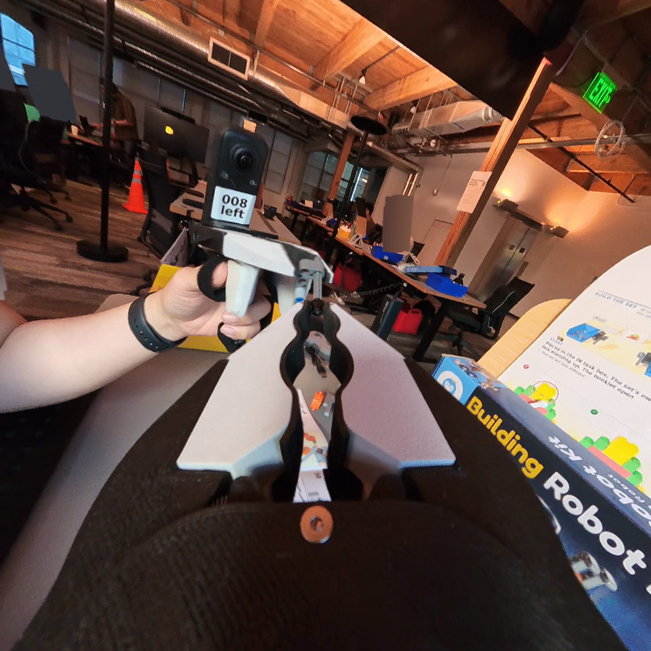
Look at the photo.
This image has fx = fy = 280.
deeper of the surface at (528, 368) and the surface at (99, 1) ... the surface at (99, 1)
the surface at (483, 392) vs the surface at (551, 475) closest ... the surface at (551, 475)
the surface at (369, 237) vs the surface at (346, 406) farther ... the surface at (369, 237)
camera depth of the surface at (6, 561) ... 23.5 centimetres
